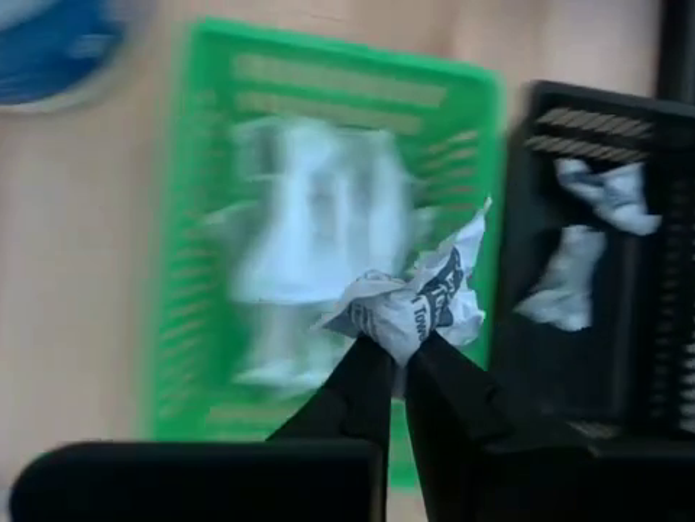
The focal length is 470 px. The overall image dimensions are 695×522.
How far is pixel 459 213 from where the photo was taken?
0.183 meters

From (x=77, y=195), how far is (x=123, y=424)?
0.322 feet

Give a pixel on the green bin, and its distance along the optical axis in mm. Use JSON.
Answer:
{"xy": [207, 218], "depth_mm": 190}

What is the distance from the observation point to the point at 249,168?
19.8 centimetres

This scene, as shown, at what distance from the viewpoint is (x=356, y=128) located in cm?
20.0

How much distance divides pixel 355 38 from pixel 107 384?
0.620 feet

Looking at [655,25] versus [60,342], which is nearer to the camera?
[60,342]

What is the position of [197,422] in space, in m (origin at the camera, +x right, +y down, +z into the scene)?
(-0.057, 0.061, 0.178)

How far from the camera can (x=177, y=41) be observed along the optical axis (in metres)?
0.204

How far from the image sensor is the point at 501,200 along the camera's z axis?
0.618ft

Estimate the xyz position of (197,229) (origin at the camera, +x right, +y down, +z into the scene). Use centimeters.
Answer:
(-5.8, -1.2, 18.1)

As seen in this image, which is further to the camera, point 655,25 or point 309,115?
point 655,25

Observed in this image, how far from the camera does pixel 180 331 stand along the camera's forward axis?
16.8 centimetres

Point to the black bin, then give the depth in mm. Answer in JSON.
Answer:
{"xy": [692, 189], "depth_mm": 219}

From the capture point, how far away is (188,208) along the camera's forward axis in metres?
0.169

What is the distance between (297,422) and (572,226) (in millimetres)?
205

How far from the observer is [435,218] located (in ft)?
0.652

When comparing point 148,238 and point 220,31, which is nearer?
point 220,31

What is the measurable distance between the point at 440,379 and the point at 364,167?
0.420 feet
